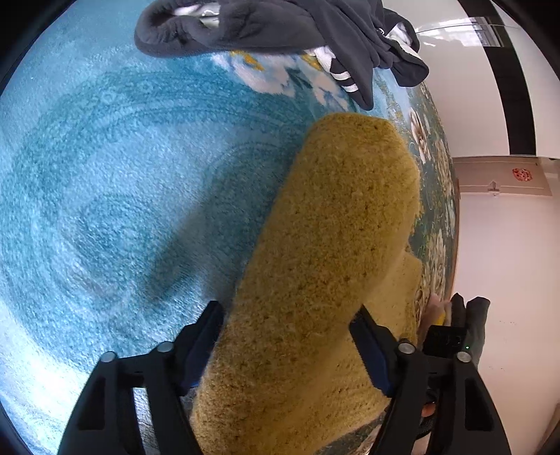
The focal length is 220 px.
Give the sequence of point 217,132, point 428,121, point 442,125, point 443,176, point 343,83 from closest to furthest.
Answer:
point 217,132, point 343,83, point 428,121, point 443,176, point 442,125

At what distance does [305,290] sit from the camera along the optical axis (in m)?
0.10

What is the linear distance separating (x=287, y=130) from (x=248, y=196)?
2.68 inches

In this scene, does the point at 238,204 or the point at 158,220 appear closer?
the point at 158,220

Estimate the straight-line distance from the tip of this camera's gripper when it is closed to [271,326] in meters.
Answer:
0.04

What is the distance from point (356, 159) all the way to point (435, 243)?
0.53 m

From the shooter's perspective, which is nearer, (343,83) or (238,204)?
(238,204)

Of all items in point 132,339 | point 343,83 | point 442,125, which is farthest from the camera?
point 442,125

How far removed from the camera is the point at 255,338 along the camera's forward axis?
9.2 centimetres

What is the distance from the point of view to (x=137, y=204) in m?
0.09

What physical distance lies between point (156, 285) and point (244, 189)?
77 mm

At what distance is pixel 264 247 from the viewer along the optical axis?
4.22 inches

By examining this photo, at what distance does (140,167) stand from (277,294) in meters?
0.10

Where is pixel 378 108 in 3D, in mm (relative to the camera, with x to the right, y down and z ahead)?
(149, -217, 262)

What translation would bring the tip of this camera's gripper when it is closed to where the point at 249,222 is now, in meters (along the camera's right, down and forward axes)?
(-0.021, -0.050, 0.003)

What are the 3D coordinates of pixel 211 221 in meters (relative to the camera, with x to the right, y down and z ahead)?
(-0.041, -0.014, 0.117)

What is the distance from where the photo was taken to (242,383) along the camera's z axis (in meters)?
0.09

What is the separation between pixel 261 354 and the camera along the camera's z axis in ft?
0.30

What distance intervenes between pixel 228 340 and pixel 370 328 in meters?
0.07

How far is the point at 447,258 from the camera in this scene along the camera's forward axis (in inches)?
26.23

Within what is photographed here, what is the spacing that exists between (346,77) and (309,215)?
0.21m

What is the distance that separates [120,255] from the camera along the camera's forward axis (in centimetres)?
8.4

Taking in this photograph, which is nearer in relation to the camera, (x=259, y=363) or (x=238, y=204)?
(x=259, y=363)

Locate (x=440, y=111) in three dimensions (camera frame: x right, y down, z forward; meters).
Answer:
(1.139, -0.979, 1.002)

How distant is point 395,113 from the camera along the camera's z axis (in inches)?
12.30

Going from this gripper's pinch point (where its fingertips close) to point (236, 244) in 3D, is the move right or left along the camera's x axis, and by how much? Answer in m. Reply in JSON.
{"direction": "left", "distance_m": 0.028}

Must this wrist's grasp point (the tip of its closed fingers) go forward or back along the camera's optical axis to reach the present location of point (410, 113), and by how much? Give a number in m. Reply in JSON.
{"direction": "forward", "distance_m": 0.249}
